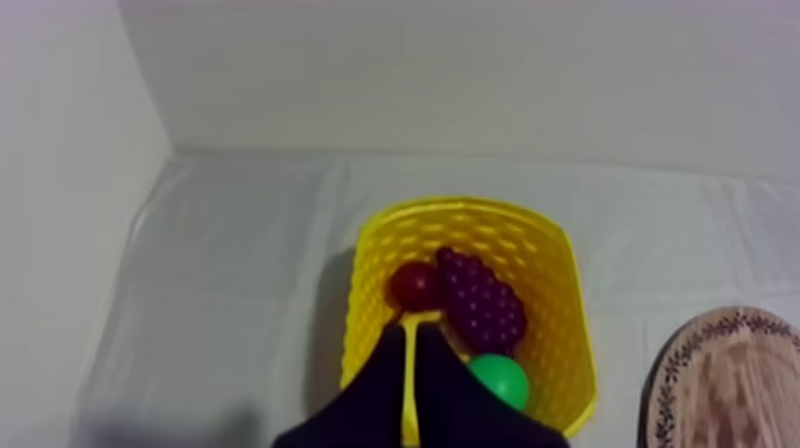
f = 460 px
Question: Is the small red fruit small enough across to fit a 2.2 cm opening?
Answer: No.

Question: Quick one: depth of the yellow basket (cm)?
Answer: Approx. 41.0 cm.

